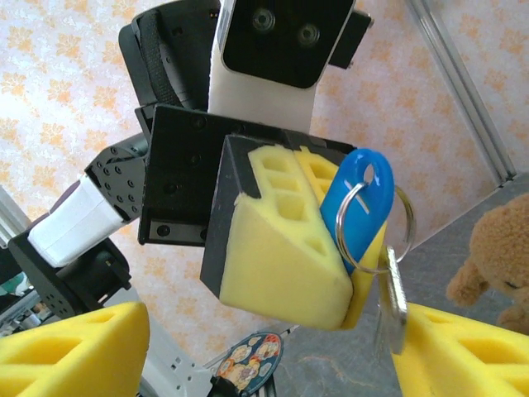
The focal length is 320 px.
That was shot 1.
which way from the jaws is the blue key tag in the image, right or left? Right.
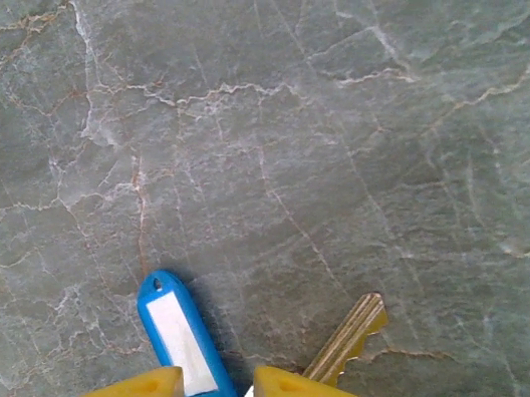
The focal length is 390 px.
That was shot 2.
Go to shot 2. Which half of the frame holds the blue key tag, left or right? Left.
